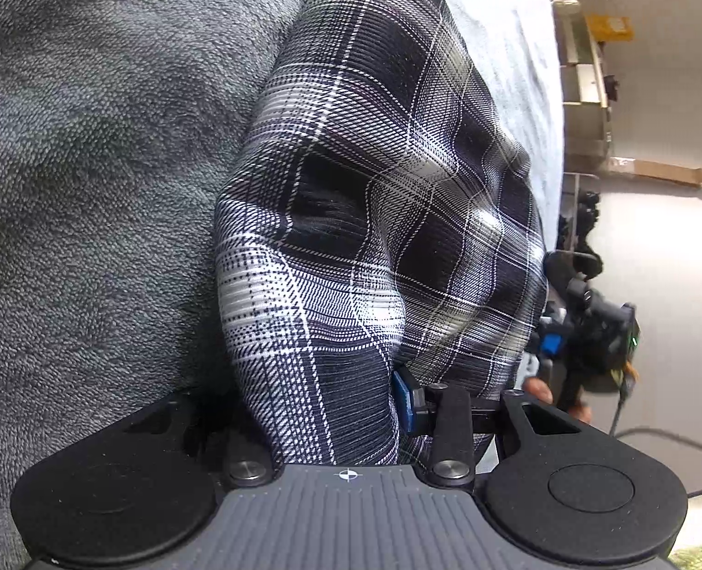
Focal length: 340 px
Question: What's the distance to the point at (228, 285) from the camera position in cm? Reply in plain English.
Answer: 8.4 cm, roughly.

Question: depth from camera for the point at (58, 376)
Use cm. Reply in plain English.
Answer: I'd estimate 7.1 cm.

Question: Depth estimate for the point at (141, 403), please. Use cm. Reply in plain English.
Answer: 9.4 cm or so.

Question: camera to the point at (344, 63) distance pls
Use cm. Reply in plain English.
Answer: 9.8 cm from the camera.

